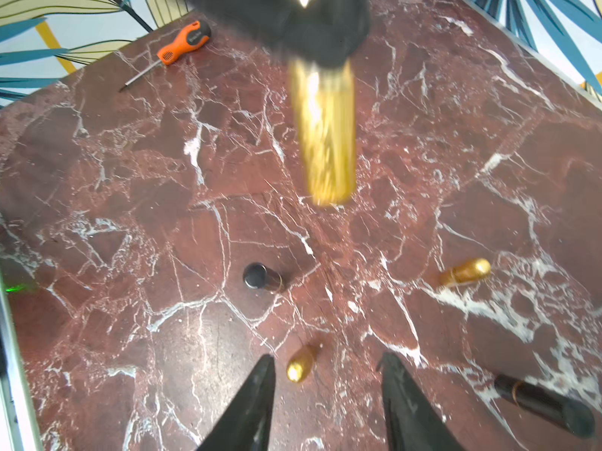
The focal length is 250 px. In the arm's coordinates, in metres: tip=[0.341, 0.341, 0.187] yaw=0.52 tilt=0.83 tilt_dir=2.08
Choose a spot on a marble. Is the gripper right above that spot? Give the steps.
Marble: at (146, 186)
Where the gripper would land: (326, 342)
Offset right in the image ~ -0.227 m
Offset up in the image ~ 0.165 m
Image right, in the arm's axes = (cos(yaw), sin(yaw)) = (cos(0.52), sin(0.52)) = (0.868, 0.497)
Image up, in the arm's axes = (-sin(yaw), cos(yaw)) = (-0.497, 0.868)
Move = offset right * image right + offset up * image up = -0.227 * (0.868, 0.497) + 0.165 * (-0.497, 0.868) = (-0.279, 0.030) m
Target = tip + move = (0.341, 0.341) + (-0.279, 0.030) = (0.062, 0.371) m
Distance to move = sqrt((-0.279)**2 + 0.030**2) = 0.281 m
Lined up (within 0.02 m)? 0.281 >= 0.02, so no
